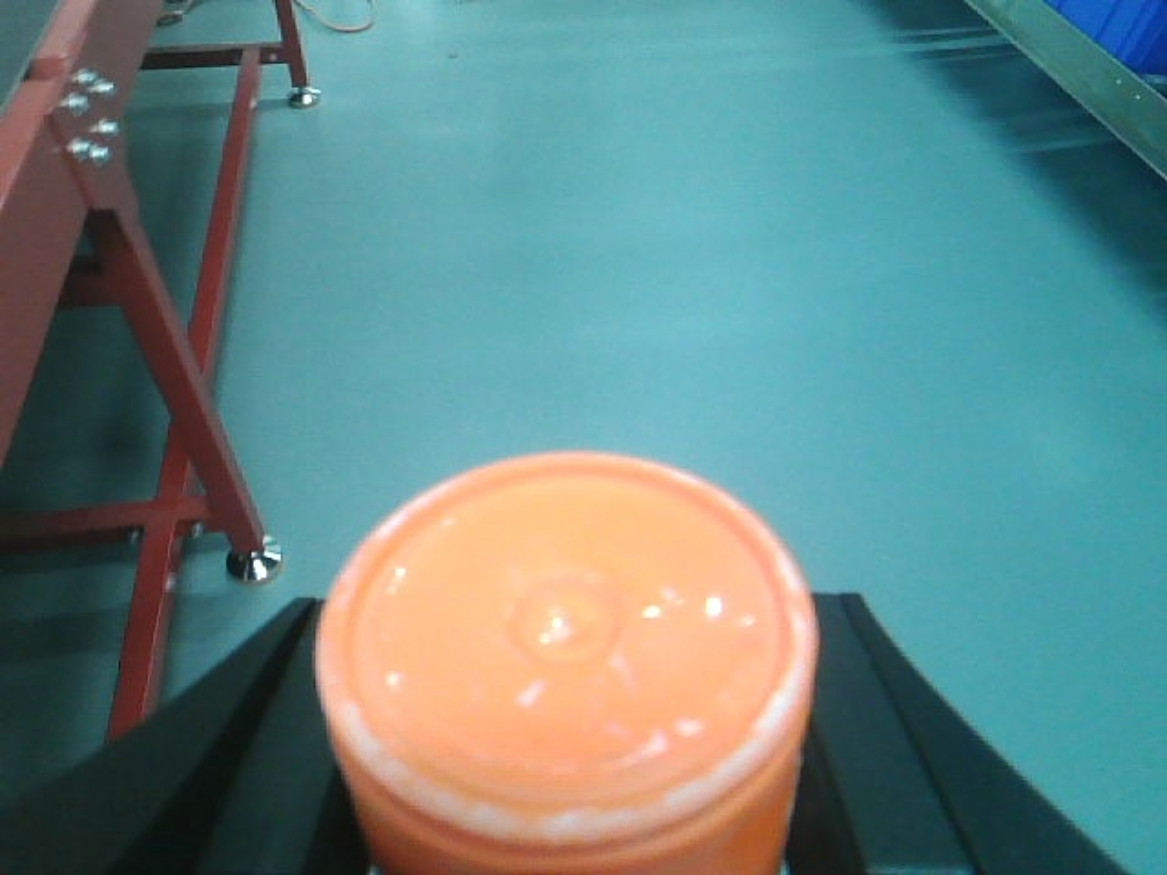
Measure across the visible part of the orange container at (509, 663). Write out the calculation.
True span ≈ 5.2 cm
Opposite edges: (316, 663), (815, 663)
Apparent span = 815 − 316 = 499 px
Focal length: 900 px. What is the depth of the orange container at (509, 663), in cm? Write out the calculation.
Depth = focal length × true span / apparent span = 900 × 5.2 / 499 = 9.4 cm
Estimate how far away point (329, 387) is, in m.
1.550
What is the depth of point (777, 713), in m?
0.087
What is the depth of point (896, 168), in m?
2.041
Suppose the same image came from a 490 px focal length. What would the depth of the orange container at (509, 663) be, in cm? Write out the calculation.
Depth = focal length × true span / apparent span = 490 × 5.2 / 499 = 5.1 cm
